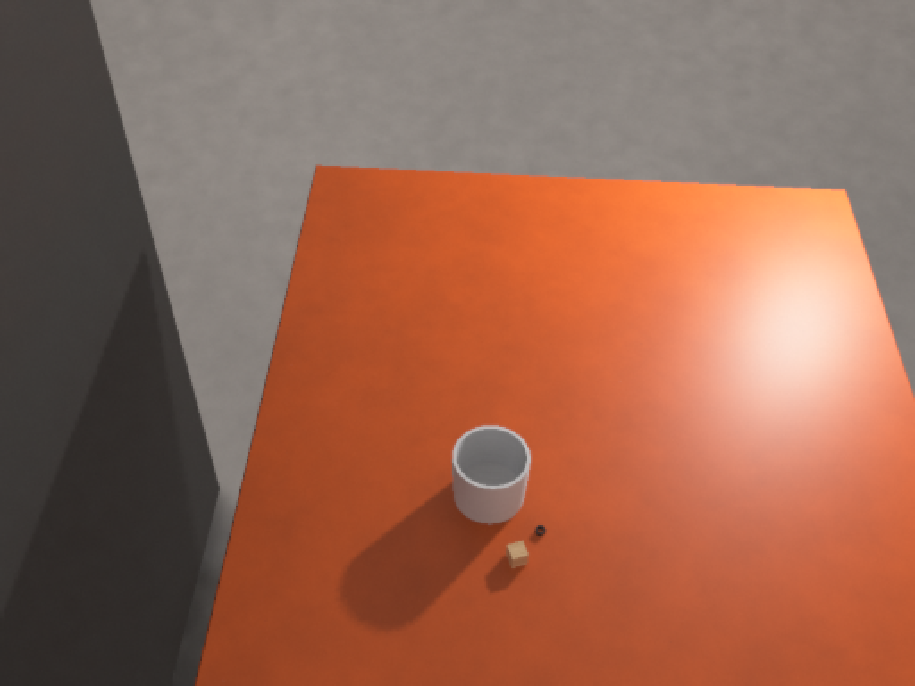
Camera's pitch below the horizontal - 47°
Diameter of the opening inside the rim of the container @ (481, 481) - 7 centimetres
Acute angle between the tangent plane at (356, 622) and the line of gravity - 90°
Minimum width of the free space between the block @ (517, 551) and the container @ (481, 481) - 3 centimetres
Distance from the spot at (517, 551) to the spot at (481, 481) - 9 centimetres
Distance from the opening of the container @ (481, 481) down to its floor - 6 centimetres
